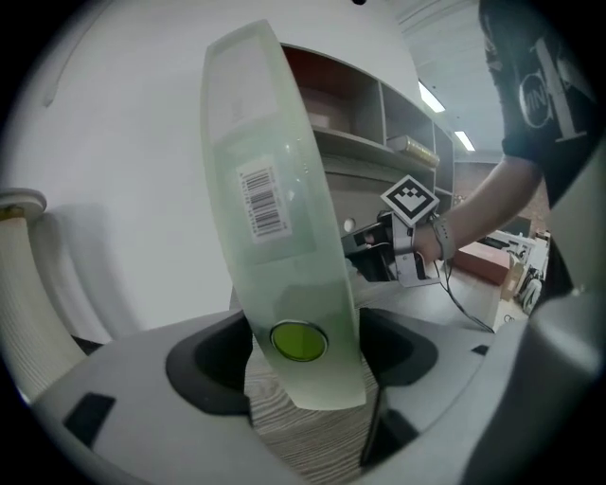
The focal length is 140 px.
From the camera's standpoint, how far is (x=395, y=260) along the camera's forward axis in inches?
7.08

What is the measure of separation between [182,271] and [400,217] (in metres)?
0.514

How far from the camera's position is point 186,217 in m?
0.300

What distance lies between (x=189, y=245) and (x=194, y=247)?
0.046ft

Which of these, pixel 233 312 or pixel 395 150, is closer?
pixel 233 312

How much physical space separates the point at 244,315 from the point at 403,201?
0.746 ft

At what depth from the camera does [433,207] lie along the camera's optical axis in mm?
155

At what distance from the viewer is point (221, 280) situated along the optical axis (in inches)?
14.74

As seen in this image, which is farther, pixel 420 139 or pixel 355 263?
pixel 420 139

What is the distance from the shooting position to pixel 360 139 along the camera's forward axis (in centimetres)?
27.0

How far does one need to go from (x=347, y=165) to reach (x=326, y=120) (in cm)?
15.0

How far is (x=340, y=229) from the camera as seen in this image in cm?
47.4

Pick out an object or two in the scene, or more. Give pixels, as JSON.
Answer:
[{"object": "file box", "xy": [275, 237]}, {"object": "barcode label", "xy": [261, 201]}]

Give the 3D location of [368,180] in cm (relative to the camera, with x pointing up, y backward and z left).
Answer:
(20.6, -44.9, -21.9)

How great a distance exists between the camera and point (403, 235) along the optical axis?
0.551 feet

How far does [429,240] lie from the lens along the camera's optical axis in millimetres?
166

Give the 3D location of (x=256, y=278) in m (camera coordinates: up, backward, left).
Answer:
(-0.023, -0.081, 0.029)

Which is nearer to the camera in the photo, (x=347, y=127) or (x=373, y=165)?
(x=347, y=127)
